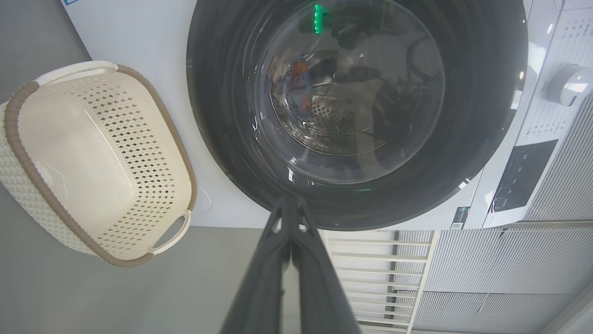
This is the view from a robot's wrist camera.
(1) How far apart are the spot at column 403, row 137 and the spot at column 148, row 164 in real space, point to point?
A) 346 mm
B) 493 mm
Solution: B
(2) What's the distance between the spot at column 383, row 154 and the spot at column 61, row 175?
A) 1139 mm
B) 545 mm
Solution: B
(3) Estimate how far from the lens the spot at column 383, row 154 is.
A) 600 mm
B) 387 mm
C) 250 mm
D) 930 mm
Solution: B
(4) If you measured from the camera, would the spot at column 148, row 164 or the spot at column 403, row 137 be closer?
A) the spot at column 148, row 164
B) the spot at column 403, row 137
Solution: B
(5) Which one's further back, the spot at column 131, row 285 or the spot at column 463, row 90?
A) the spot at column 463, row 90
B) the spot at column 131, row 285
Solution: B
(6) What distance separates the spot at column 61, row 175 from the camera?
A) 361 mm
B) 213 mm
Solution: A
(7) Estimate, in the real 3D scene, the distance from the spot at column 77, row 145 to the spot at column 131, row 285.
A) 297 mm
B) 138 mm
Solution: A
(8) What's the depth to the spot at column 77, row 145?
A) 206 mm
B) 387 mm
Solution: B
